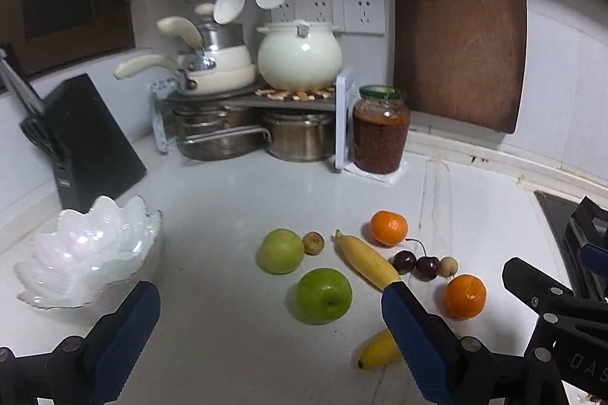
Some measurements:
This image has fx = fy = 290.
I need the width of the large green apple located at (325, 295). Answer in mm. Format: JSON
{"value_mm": 49}

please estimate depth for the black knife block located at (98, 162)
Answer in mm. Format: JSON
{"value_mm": 423}

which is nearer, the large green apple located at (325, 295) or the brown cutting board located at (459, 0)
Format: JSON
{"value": "large green apple"}

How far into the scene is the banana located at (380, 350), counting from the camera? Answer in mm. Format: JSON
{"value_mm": 201}

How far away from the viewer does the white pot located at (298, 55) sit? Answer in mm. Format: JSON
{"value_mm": 442}

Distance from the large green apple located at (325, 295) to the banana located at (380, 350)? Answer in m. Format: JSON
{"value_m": 0.068}

